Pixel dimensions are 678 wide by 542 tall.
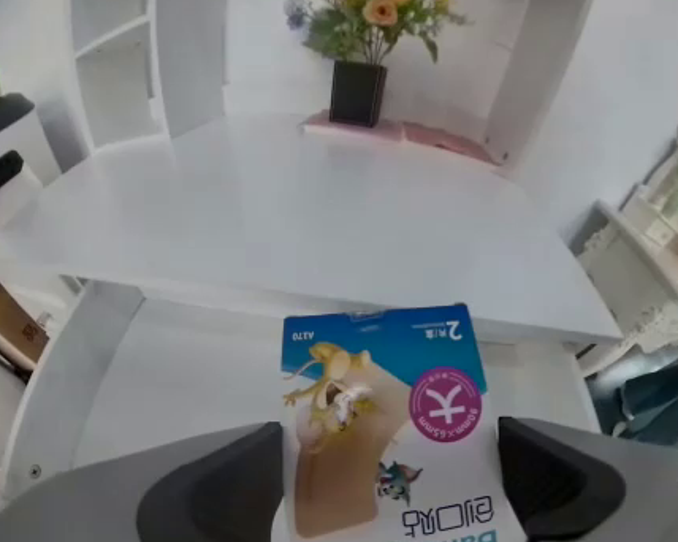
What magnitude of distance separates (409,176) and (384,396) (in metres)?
0.31

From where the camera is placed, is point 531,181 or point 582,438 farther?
point 531,181

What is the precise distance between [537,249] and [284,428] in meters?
0.32

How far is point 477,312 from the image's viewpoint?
0.16 m

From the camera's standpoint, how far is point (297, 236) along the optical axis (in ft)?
0.71

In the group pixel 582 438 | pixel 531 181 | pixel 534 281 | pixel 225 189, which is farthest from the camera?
pixel 531 181

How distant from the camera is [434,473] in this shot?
0.214ft

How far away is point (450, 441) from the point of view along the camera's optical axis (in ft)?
0.23

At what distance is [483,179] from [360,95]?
27.9 cm

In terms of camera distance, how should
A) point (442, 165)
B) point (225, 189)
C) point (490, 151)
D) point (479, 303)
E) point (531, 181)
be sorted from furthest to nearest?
point (531, 181) > point (490, 151) > point (442, 165) > point (225, 189) > point (479, 303)

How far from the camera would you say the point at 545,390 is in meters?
0.20

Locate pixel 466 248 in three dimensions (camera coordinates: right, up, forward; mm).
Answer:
(126, 27, 218)

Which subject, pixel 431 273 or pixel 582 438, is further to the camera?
pixel 431 273

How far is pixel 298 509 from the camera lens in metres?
0.07

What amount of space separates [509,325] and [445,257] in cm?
8.4

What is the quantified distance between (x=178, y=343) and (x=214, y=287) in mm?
147

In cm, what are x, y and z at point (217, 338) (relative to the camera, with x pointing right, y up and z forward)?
(-14.3, -7.3, 26.7)

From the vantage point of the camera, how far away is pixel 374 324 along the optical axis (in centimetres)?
10.4

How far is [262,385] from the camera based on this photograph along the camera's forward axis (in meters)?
0.23

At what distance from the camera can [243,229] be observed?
8.86 inches

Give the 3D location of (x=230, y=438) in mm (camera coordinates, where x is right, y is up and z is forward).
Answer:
(-40, -54, 69)

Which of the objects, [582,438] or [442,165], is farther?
[442,165]

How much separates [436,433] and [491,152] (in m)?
0.60
